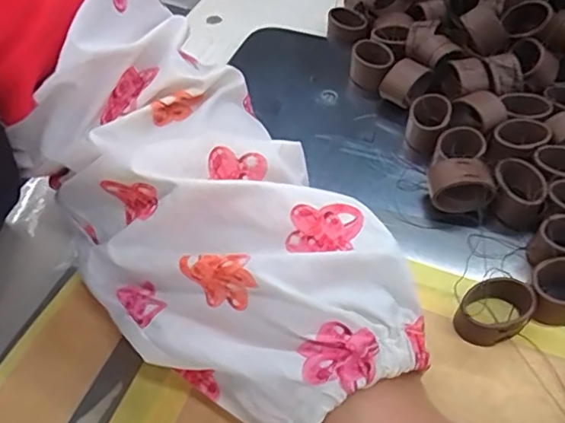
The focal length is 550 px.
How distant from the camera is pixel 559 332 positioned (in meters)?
0.244

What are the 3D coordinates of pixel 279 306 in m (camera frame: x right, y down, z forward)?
(-0.001, 0.032, 0.183)

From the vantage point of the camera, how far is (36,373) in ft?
0.752

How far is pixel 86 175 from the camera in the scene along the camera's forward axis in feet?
0.733

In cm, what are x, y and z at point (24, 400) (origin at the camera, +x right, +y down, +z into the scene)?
(-10.4, 7.6, 22.2)

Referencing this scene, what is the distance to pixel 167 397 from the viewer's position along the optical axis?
0.735 feet

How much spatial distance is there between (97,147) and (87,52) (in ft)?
0.119

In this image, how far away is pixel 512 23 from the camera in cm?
34.1

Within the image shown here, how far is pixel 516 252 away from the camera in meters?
0.271

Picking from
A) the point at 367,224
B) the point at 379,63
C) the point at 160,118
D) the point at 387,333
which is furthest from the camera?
the point at 379,63

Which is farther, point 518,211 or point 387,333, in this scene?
point 518,211

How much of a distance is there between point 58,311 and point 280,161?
0.124 m

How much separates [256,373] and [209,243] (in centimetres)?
5.5

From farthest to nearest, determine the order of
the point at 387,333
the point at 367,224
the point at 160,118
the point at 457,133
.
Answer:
the point at 457,133
the point at 160,118
the point at 367,224
the point at 387,333

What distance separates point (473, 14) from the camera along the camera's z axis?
0.358 m

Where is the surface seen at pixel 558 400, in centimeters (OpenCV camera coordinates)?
(11.3, 7.7, 22.5)

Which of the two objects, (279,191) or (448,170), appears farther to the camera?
(448,170)

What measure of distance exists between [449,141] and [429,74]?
0.214ft

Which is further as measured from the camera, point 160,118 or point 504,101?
point 504,101

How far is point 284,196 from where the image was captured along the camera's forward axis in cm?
19.6

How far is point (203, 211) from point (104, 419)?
9.5cm

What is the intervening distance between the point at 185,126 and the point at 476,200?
0.157m

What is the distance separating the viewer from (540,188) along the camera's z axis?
276mm
